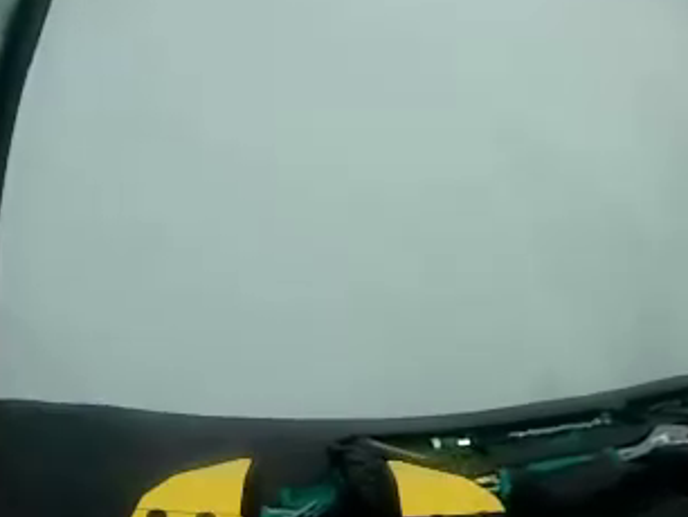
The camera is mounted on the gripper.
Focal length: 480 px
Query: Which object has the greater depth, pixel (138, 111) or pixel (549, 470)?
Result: Pixel (138, 111)
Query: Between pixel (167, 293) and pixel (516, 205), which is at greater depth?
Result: Pixel (516, 205)
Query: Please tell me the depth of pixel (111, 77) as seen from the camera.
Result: 64.5 cm
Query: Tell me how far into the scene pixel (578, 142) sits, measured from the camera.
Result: 75.5 cm
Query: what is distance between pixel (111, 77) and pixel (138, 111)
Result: 8.3 cm
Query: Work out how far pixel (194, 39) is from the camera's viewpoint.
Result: 67.5 cm
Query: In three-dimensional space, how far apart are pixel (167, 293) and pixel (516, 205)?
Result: 53.5 cm
